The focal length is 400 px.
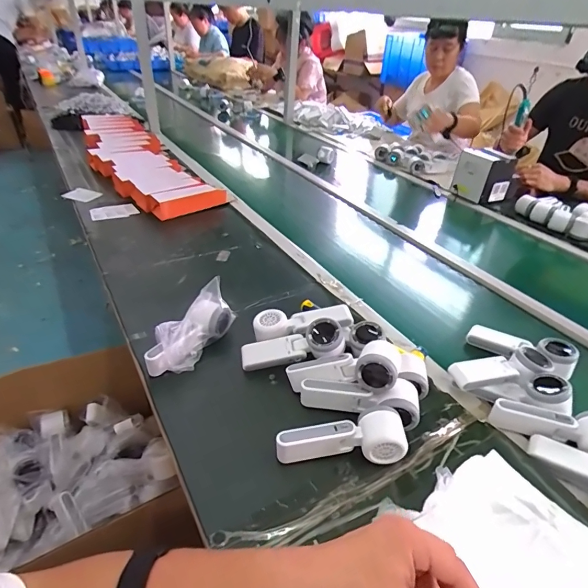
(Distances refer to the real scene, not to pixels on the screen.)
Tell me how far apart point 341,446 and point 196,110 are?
8.071 ft

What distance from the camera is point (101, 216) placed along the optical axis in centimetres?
108.7

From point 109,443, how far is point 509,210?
1361mm

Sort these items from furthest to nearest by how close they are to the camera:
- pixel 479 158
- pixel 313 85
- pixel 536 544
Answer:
pixel 313 85
pixel 479 158
pixel 536 544

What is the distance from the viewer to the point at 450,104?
1.82m

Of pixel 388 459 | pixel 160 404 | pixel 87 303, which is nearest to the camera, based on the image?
pixel 388 459

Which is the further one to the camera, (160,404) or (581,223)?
(581,223)

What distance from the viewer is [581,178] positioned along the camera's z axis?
1.40m

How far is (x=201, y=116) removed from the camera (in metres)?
2.44

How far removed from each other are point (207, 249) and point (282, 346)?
406mm

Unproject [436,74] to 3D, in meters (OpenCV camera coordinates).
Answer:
(0.626, -0.970, 1.769)

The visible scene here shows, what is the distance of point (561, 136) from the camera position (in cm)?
148.5

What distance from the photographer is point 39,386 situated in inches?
31.89

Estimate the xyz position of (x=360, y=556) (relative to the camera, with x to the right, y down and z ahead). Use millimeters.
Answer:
(46, 181, 277)

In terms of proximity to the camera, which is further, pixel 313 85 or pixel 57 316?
pixel 313 85

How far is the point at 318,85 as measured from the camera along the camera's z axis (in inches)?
99.71

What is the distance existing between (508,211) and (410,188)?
431 millimetres

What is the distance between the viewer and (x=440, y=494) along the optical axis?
0.44 meters

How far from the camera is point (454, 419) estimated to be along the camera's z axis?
0.59 metres

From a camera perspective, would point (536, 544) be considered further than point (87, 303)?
No

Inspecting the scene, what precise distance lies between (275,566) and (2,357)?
1.90 m

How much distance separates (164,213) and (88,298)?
915 millimetres

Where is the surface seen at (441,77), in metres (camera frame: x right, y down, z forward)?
(0.659, -0.967, 1.790)
